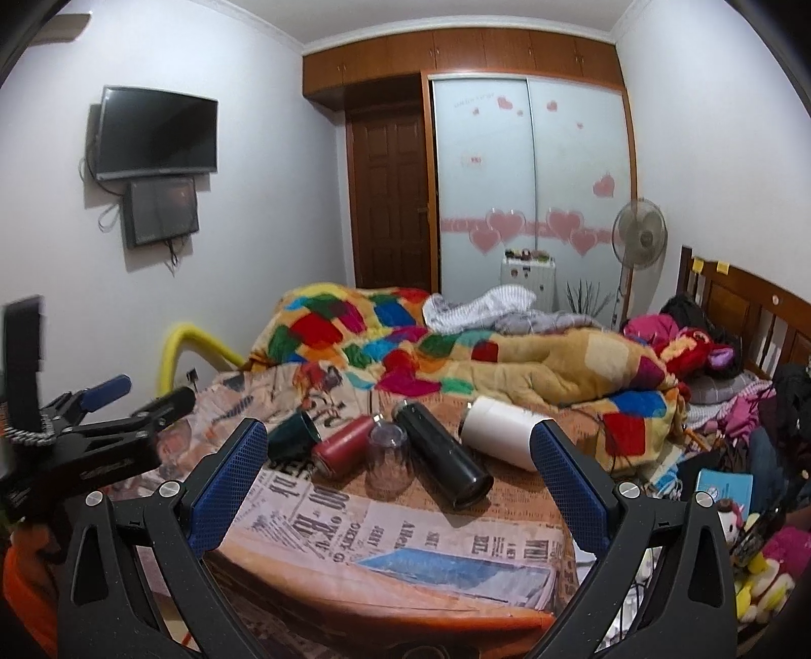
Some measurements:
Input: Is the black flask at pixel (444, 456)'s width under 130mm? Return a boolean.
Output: True
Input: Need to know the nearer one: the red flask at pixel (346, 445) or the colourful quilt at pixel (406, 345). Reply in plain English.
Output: The red flask, I think.
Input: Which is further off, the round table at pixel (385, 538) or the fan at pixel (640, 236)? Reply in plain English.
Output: Probably the fan.
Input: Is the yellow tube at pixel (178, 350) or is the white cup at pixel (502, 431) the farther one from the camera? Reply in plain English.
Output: The yellow tube is farther.
